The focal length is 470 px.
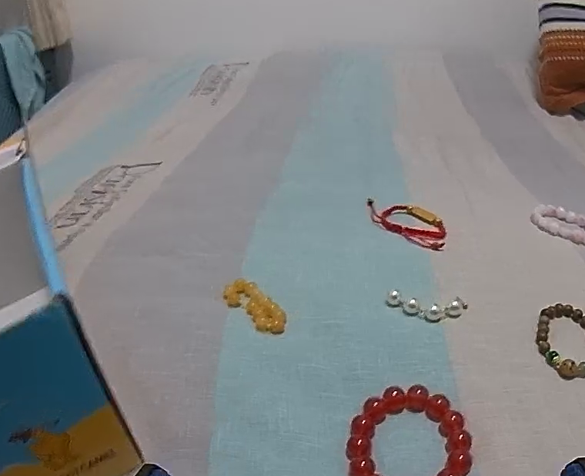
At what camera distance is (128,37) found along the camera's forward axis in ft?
4.13

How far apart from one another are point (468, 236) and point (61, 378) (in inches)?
13.83

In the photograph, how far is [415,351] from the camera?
0.29 meters

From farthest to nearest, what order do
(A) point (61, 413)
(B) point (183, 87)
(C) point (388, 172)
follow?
(B) point (183, 87)
(C) point (388, 172)
(A) point (61, 413)

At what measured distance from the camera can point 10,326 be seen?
6.35 inches

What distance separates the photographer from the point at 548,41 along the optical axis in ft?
2.71

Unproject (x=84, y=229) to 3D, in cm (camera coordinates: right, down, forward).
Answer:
(-22.7, -1.8, 48.4)

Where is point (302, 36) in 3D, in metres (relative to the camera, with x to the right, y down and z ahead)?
(0.009, -0.561, 1.235)

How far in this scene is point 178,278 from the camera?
0.38m

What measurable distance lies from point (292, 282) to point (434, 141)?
16.43 inches

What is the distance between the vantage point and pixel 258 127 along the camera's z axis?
769 millimetres

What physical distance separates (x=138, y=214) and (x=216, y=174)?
12.4 cm

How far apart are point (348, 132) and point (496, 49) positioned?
76.5 centimetres

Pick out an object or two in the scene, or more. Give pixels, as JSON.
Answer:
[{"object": "yellow bead bracelet", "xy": [254, 304]}, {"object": "red bead bracelet", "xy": [409, 448]}, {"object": "pearl strand", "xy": [423, 304]}]

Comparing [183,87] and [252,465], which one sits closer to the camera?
[252,465]

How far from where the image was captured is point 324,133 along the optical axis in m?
0.71

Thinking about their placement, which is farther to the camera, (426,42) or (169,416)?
(426,42)

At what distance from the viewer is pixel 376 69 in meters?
1.06
